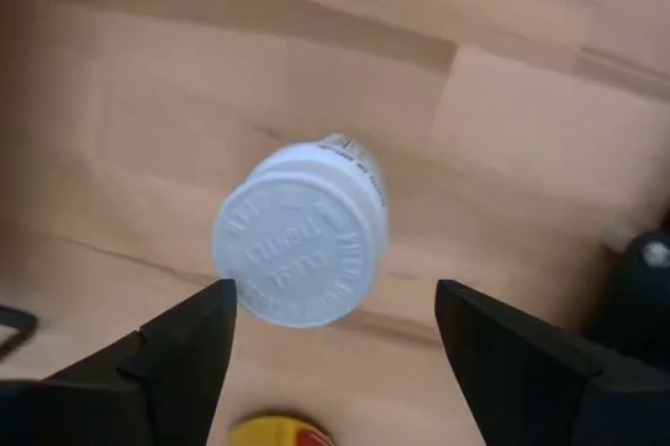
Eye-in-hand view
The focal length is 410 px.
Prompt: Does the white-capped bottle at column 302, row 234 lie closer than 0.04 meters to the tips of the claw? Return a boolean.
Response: True

